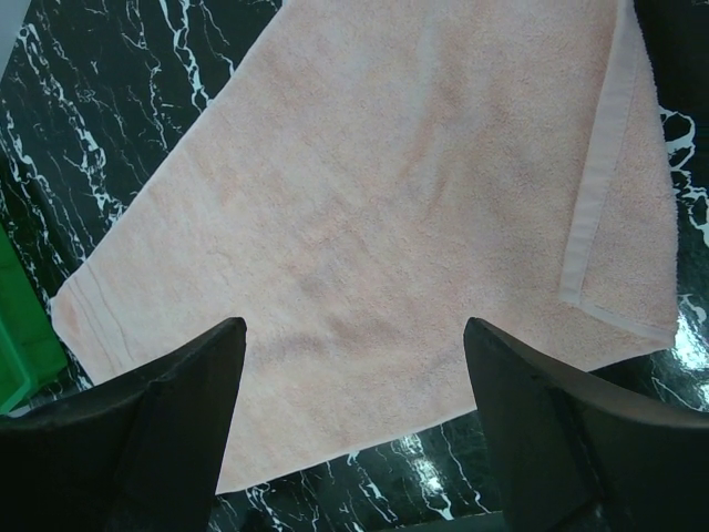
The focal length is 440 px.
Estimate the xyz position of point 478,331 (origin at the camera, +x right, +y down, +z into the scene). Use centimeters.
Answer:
(3.7, 1.9, 13.4)

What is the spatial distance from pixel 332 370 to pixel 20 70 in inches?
22.25

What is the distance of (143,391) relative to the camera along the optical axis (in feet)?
0.273

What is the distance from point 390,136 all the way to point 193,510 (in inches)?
10.49

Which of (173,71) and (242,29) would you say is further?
(173,71)

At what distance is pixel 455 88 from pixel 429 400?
0.229m

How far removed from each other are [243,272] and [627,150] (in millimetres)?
325

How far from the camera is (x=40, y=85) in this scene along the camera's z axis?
0.538m

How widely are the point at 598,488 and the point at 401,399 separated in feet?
0.983

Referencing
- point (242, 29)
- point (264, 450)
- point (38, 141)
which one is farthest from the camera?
point (38, 141)

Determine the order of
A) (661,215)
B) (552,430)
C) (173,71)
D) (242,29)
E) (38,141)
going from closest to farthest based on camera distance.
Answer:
1. (552,430)
2. (661,215)
3. (242,29)
4. (173,71)
5. (38,141)

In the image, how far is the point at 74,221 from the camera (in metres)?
0.565

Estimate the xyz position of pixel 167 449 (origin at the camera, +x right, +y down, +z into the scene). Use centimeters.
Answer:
(-4.0, 3.7, 8.9)

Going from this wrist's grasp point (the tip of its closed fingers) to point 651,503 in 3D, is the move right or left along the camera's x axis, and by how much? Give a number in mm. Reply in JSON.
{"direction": "right", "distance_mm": 42}

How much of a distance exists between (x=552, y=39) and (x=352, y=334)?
0.250m

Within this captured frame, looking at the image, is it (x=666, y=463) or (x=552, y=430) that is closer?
(x=666, y=463)

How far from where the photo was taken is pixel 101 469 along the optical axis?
0.217 ft

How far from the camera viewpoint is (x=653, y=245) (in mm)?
235

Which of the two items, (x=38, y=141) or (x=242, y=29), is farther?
(x=38, y=141)

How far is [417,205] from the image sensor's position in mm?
312

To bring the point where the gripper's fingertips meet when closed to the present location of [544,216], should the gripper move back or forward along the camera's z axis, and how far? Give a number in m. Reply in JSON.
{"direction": "forward", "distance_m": 0.122}

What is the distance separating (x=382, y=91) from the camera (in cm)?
30.7

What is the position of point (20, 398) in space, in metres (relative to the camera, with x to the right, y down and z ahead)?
(-0.492, 0.185, 0.623)

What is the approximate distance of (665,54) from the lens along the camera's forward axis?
0.748 feet

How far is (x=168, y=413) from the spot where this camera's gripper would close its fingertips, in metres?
0.071

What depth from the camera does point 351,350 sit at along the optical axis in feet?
1.216

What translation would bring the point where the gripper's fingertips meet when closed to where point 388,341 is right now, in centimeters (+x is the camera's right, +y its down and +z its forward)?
(2.5, 3.8, 20.1)
